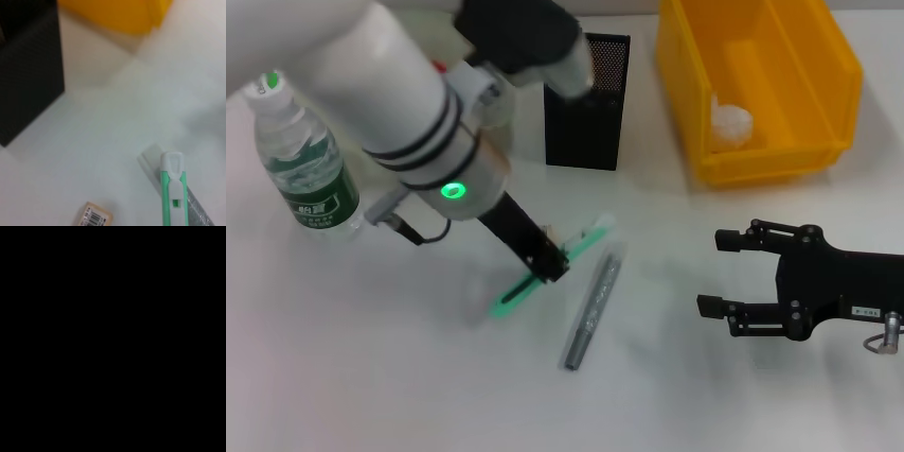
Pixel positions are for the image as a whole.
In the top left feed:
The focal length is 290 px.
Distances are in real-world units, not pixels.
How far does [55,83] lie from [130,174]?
97 millimetres

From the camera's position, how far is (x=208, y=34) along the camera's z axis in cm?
30.2

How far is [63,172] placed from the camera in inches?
9.19

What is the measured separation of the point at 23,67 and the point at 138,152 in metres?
0.125

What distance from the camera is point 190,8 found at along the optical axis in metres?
0.310

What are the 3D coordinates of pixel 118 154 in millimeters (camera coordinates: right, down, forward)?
(5, 35, 245)

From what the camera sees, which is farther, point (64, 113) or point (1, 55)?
point (64, 113)

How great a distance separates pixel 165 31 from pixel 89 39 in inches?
3.08

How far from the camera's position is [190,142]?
258 mm

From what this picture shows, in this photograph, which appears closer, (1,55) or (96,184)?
(1,55)

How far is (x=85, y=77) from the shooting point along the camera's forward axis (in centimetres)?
26.6

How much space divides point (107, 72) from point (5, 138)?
0.110 meters

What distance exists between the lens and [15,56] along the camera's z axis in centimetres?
15.3

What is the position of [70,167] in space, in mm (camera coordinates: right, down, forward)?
(-35, 45, 236)

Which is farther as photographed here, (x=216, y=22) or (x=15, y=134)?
(x=216, y=22)

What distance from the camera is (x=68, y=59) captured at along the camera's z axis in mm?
270

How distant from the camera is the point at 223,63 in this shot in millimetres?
292
